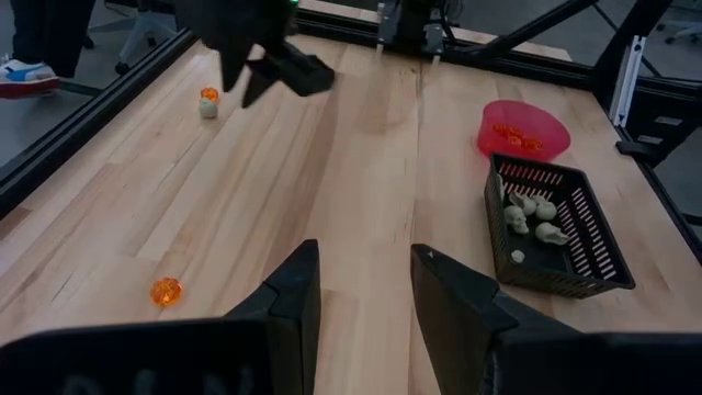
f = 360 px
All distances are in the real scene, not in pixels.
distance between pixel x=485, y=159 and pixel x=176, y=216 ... 15.2 inches
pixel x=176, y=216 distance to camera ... 13.8 inches
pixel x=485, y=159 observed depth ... 19.0 inches
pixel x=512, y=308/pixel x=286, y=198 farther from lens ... pixel x=286, y=198
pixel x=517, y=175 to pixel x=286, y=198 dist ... 10.4 inches
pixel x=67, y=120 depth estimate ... 16.1 inches
